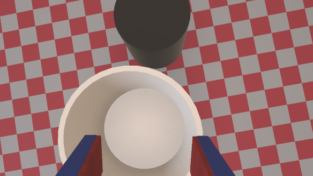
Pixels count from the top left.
Prompt: Give the depth of the surface at (229,94) relative to the camera. Round it.
Response: The depth is 21 cm.

Prompt: Measure the mug at (135,136) to the cylinder at (153,20), straight line. Round it.
Response: Best guess: 10 cm.

Prompt: I'd like the distance from the camera to the cylinder at (153,20). Round it.
Response: It's about 16 cm away.

Prompt: how far away is the surface at (194,106) from the camera in this shot
Round it.
Response: Somewhere near 12 cm.

Prompt: Work out how far the mug at (135,136) is from the camera's viewpoint. Round it.
Response: About 20 cm.

Prompt: What distance separates the surface at (138,105) from the camera? Round it.
Response: About 20 cm from the camera.

Prompt: Could you estimate how far the surface at (209,85) is from the camera? Round it.
Response: Maybe 21 cm.

Prompt: What is the distance between the camera and the surface at (185,53)? Round it.
Response: Its depth is about 21 cm.

